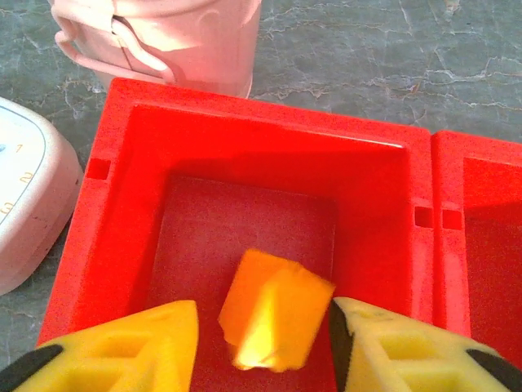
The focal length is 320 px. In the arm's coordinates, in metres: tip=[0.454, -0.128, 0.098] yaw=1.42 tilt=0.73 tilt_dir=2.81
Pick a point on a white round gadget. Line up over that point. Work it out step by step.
White round gadget: pixel (24, 205)
Going straight down, the gripper lands at: (240, 302)
Gap right in the picture: about -0.093 m
Gap up in the picture: about 0.042 m
Picture right, in the arm's axes = (cos(yaw), sin(yaw)) = (cos(1.42), sin(1.42)) = (0.150, 0.989)
Picture up, in the arm's axes = (-sin(yaw), cos(yaw)) = (-0.989, 0.150)
Move = gap right * picture right + gap up * picture up = -0.093 * (0.150, 0.989) + 0.042 * (-0.989, 0.150) = (-0.055, -0.086) m
New position = tip + move = (0.454, -0.128) + (-0.055, -0.086) = (0.399, -0.214) m
Distance to move = sqrt((-0.055)^2 + (-0.086)^2) = 0.102 m
Lined up already (within 0.02 m)? 0.102 >= 0.02, so no
